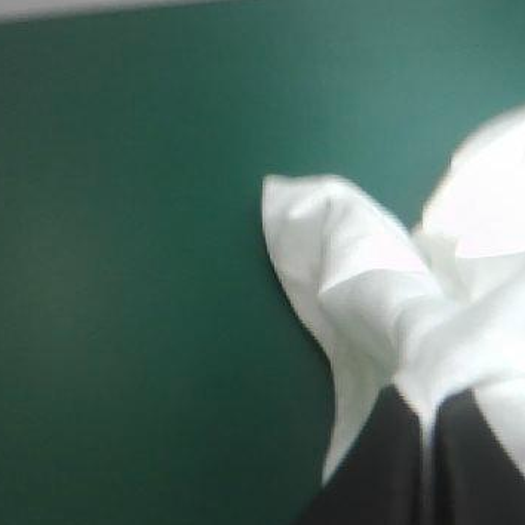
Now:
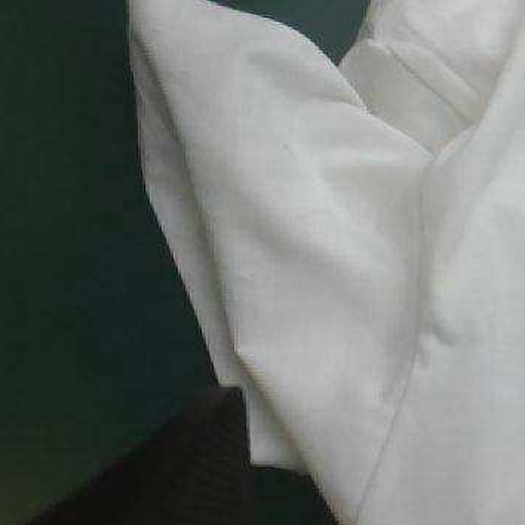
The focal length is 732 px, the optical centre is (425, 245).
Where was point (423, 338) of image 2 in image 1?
out of view
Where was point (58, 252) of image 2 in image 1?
out of view
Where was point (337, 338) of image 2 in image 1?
out of view
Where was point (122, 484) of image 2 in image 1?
on the gripper
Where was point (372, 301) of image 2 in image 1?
out of view
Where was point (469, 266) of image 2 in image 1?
out of view
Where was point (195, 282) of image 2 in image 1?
out of view
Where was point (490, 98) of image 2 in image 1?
out of view
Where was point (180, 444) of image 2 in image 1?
on the gripper
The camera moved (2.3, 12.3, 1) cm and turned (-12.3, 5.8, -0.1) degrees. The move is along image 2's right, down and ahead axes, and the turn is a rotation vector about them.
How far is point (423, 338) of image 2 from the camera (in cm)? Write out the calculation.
In image 1: out of view, so can't triangulate
Depth ≈ 23.6 cm
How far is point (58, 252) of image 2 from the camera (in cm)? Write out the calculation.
In image 1: out of view, so can't triangulate
Depth ≈ 25.5 cm
